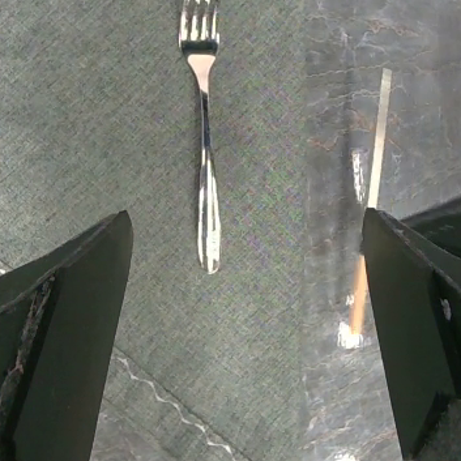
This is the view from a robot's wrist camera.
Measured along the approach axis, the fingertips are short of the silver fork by 18.5 centimeters.
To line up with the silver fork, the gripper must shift left.
